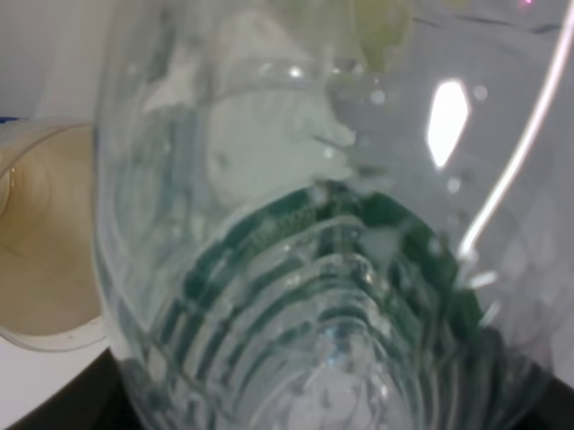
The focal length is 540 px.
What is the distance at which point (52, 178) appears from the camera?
22.7cm

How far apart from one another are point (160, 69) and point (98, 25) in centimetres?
3.4

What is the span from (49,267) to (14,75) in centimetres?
8.4

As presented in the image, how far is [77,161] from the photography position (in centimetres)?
23.4

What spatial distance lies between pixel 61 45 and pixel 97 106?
32 mm

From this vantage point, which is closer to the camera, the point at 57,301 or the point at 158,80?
the point at 57,301

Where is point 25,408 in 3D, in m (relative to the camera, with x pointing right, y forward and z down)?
(-0.132, 0.278, 0.097)

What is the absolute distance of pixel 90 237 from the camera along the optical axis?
236 mm

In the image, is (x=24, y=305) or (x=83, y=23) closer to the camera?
(x=24, y=305)

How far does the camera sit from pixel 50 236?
0.223m

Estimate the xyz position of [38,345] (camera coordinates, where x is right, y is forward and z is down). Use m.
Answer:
(-0.079, 0.175, 0.041)

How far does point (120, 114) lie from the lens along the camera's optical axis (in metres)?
0.266

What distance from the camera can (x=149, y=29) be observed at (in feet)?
0.890

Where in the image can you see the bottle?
(314, 225)

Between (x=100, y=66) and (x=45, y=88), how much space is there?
0.104 feet

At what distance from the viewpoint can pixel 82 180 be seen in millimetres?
237

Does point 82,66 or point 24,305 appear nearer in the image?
point 24,305

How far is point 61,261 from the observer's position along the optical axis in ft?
0.719
